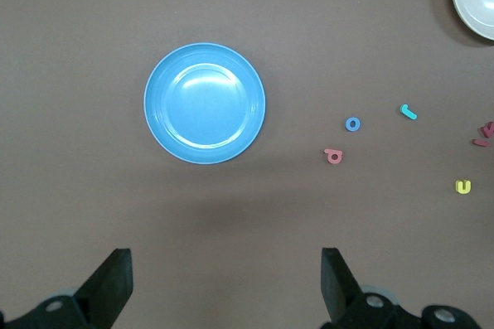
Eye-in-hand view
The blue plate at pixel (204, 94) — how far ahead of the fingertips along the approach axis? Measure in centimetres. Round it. 39
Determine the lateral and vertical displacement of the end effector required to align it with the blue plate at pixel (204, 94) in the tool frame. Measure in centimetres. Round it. left 6 / up 9
